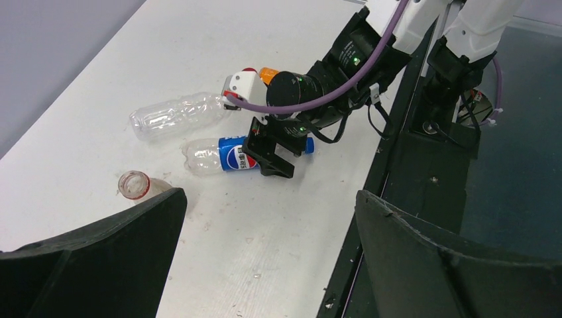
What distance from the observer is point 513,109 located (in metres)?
0.557

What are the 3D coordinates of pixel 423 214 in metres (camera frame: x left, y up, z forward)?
(-0.242, -0.088, 0.481)

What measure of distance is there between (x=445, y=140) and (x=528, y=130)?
0.530 feet

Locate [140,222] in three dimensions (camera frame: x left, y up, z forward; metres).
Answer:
(0.050, -0.021, 0.102)

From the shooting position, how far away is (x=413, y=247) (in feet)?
0.276

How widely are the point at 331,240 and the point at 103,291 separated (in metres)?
0.431

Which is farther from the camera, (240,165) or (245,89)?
(240,165)

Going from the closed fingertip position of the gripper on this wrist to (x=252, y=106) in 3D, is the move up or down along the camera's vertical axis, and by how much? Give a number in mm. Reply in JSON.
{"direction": "up", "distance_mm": 85}

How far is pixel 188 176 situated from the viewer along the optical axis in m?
0.546

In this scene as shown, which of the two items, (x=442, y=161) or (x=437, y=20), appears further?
(x=437, y=20)

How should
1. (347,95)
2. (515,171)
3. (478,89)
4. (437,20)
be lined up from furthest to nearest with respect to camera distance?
(437,20) > (478,89) > (515,171) > (347,95)

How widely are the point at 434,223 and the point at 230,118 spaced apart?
0.424 m

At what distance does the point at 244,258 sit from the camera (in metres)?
0.477

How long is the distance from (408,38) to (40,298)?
13.75 inches

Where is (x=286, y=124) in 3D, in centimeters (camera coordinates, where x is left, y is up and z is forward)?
(-1.0, 5.6, 41.9)

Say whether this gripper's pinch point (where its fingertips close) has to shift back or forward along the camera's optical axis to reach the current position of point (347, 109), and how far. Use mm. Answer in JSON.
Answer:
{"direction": "forward", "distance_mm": 224}

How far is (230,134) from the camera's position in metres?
0.577

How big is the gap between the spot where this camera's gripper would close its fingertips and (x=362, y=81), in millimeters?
239

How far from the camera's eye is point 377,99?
13.82 inches

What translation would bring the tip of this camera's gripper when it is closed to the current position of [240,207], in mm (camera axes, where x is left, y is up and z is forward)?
(65, -64, 364)

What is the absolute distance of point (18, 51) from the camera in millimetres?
557

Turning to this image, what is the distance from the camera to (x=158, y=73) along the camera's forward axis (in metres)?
0.660

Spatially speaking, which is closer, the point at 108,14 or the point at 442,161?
the point at 442,161

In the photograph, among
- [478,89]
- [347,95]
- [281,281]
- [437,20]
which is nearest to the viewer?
[347,95]

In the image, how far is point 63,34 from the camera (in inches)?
24.46

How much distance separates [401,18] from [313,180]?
0.987 ft

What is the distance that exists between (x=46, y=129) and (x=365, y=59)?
67.0cm
